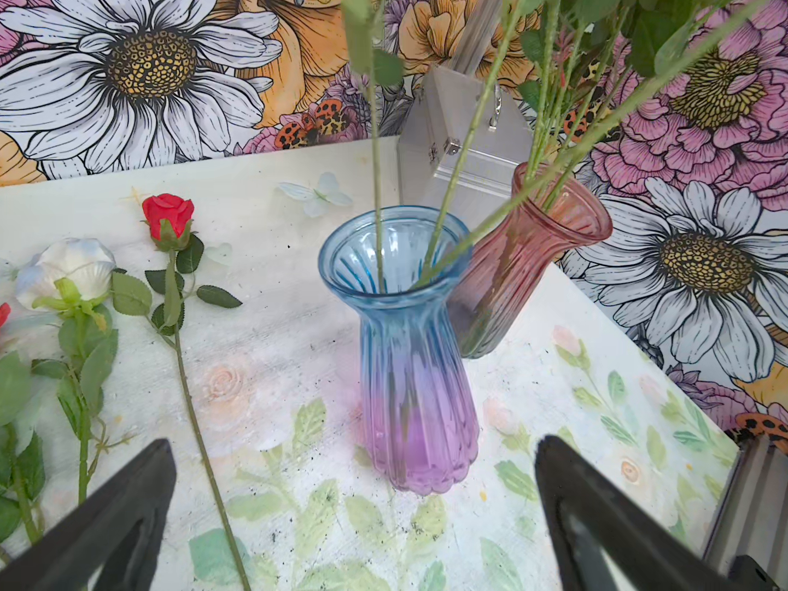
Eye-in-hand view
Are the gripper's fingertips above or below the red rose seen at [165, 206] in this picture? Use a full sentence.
In the picture, the gripper's fingertips are below the red rose seen at [165, 206].
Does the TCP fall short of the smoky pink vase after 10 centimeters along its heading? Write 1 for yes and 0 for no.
1
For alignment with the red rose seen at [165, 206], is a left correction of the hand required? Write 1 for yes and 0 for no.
1
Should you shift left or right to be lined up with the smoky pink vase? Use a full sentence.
Aligning the TCP with the smoky pink vase requires a shift to the right.
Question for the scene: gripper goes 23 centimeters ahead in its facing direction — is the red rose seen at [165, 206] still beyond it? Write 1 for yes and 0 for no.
1
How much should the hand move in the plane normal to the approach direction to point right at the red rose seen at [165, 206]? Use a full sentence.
The gripper should go 22.0 centimeters to the left and 5.6 centimeters down.
